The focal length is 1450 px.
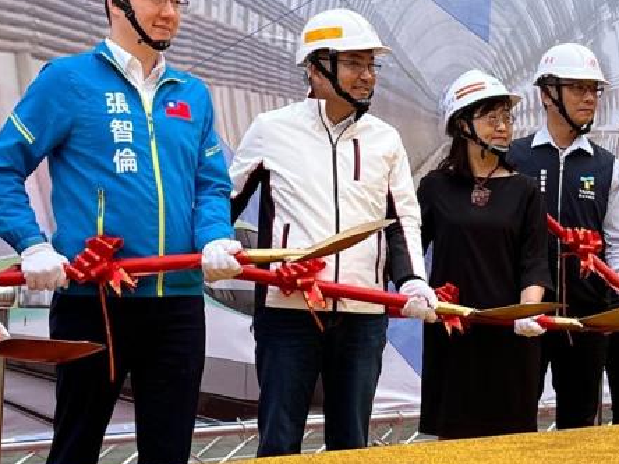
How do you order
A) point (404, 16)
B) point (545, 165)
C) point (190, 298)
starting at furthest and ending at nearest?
point (404, 16), point (545, 165), point (190, 298)

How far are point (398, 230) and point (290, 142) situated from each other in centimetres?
36

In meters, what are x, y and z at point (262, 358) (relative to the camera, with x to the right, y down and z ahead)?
(-0.11, 0.29, 3.35)

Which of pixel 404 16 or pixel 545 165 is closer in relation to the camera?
pixel 545 165

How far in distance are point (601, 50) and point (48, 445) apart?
304cm

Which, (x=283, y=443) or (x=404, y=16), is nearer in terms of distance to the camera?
(x=283, y=443)

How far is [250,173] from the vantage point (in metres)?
3.48

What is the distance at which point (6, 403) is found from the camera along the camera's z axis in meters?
4.23

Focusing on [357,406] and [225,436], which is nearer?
[357,406]

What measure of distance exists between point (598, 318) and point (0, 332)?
166 centimetres

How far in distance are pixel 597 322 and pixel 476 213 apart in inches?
16.5

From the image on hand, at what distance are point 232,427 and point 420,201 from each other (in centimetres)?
119

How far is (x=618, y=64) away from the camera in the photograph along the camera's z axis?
620 cm

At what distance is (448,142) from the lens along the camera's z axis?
5.38 metres

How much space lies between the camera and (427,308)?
11.3 ft

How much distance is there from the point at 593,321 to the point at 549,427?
2527 mm

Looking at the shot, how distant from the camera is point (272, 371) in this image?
332 cm

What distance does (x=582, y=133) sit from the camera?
4163 mm

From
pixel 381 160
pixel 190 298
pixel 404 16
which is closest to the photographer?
pixel 190 298

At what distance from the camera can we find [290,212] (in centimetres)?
341

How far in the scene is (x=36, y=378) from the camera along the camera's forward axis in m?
4.25

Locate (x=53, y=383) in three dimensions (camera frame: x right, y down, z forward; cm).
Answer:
(-73, 43, 425)

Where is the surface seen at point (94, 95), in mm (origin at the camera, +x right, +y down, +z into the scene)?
(-435, -277, 2945)
